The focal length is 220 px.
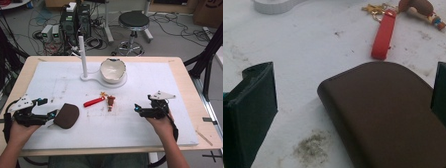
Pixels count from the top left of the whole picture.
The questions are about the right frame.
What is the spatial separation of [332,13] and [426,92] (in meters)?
0.192

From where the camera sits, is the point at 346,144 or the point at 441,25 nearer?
the point at 346,144

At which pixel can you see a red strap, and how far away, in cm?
[383,35], 26.0 cm

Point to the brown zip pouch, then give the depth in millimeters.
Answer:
(394,129), 158 millimeters

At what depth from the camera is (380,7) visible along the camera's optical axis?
33.4cm

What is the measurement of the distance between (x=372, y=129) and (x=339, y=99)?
0.035 m

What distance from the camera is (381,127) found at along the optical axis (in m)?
0.158

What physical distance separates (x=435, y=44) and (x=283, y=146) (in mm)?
221

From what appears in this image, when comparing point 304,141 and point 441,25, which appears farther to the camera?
point 441,25

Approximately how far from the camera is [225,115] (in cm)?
6.7

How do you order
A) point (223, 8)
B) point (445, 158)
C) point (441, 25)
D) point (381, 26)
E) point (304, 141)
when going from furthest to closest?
point (223, 8)
point (441, 25)
point (381, 26)
point (304, 141)
point (445, 158)

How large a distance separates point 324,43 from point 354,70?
8.5cm

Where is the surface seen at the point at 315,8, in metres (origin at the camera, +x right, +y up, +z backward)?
(-0.029, 0.113, -0.325)

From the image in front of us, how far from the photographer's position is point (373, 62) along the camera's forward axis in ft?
0.675

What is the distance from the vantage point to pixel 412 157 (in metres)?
0.144

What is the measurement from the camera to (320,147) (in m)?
0.174

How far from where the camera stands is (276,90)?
8.37 inches

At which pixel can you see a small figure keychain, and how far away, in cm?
(418, 6), 30.3 cm

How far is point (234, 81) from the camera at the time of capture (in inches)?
8.56

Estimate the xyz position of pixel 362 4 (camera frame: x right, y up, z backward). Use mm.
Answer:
(45, 125, -340)
